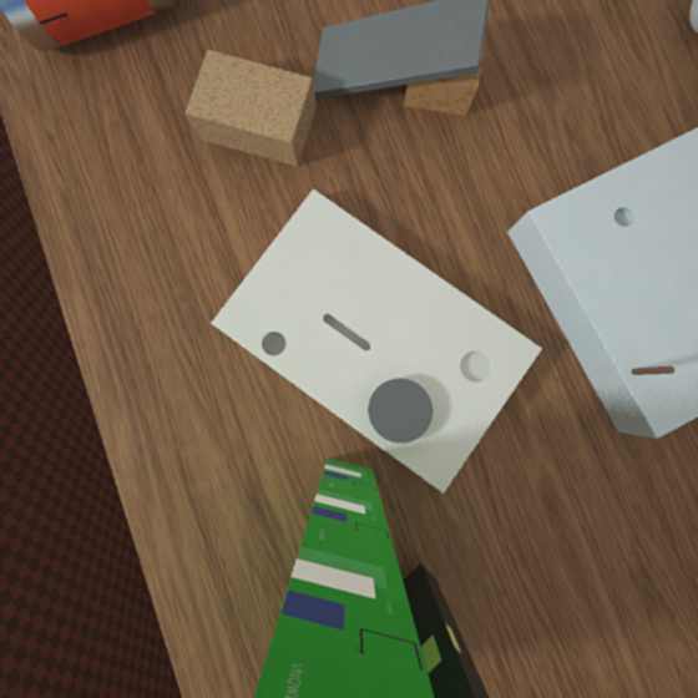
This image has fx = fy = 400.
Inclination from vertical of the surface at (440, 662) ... 0°
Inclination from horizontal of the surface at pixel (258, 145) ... 90°
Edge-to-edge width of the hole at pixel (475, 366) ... 2.0 cm
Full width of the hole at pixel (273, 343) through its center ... 1.6 cm
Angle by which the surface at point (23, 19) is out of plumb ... 20°
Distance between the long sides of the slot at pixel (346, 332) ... 0.6 cm
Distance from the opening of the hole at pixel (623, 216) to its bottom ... 0.6 cm
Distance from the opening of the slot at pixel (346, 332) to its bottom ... 0.8 cm
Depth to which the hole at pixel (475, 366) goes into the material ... 0.4 cm
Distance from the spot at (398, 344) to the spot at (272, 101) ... 17.7 cm
